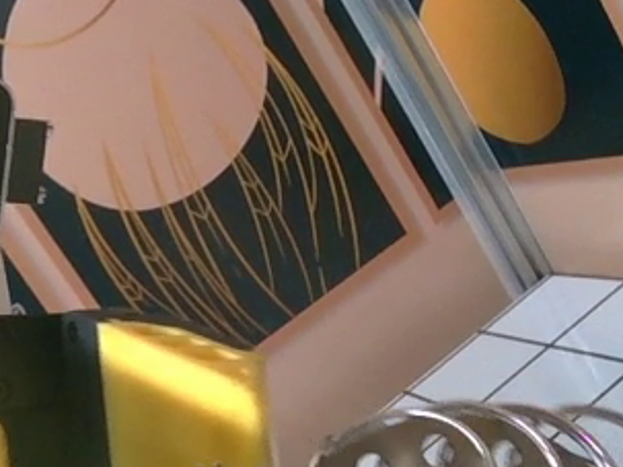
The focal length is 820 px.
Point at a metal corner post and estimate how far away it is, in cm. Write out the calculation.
Position in the image: (387, 21)
Edges: (366, 40), (414, 13)
Size in pixels = sqrt((414 - 366)**2 + (40 - 13)**2) = 55 px
Real size ~ 5.3 cm
Depth = focal length * real size / size in pixels = 820 * 5.3 / 55 = 79.0 cm
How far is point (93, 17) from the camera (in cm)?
75.3
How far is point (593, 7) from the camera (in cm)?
61.2
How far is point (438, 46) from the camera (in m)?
0.798
